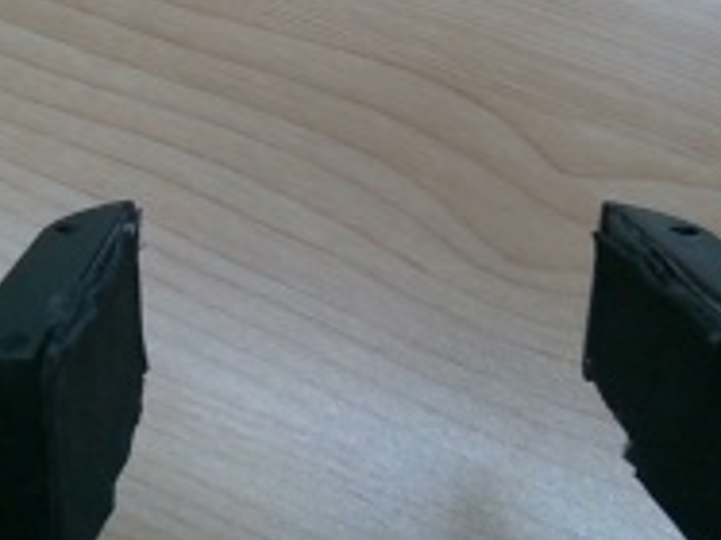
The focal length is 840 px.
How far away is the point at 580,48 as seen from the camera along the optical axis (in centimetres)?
19.6

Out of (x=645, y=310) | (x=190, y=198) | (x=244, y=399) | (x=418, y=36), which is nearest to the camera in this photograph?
(x=645, y=310)

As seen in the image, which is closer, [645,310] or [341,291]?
[645,310]

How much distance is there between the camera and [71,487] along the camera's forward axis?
0.243ft

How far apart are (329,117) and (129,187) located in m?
0.046

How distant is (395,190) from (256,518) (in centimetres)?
7.1

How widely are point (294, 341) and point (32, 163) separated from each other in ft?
0.232

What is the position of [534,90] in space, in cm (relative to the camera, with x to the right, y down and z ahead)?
(3.9, -4.1, 19.0)

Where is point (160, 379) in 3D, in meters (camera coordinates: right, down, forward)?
(-0.037, 0.020, 0.153)

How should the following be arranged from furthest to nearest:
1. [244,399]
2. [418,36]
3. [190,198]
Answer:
[418,36] > [190,198] > [244,399]

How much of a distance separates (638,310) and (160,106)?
125 millimetres

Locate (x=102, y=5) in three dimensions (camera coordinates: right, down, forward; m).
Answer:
(-0.064, -0.065, 0.198)

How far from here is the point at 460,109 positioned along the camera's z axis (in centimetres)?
18.6

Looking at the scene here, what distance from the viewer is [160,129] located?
0.181 meters

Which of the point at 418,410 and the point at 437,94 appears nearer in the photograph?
the point at 418,410

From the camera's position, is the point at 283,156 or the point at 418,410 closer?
the point at 418,410

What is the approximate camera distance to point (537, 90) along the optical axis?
0.623ft

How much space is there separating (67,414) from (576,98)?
14.7cm

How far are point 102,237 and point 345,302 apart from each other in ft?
0.253

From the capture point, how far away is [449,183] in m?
0.177

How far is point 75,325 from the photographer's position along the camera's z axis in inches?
2.97

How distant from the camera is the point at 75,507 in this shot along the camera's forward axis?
0.075 m

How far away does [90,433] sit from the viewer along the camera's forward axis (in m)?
0.080
